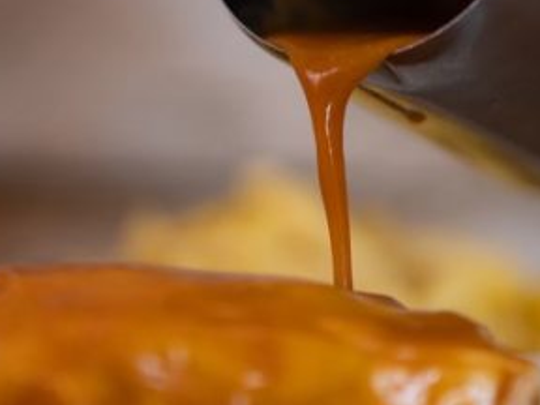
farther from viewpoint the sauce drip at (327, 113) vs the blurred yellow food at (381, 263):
The blurred yellow food.
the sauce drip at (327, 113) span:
5.3 centimetres.
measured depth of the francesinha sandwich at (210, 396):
46.8 centimetres.
